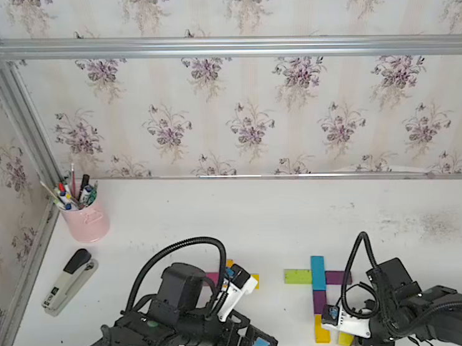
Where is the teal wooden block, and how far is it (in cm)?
(317, 264), 105.7 cm
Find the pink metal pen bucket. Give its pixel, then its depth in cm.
(91, 223), 104.7 cm
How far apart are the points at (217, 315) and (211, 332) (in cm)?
3.4
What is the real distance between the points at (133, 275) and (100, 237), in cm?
48.5
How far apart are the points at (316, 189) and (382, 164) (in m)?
0.202
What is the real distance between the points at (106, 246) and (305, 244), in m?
0.484
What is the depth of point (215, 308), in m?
0.792
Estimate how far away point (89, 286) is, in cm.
103.1
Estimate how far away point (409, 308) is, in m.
0.684
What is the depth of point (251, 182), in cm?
125.5
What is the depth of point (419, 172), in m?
1.285
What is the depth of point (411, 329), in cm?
67.1
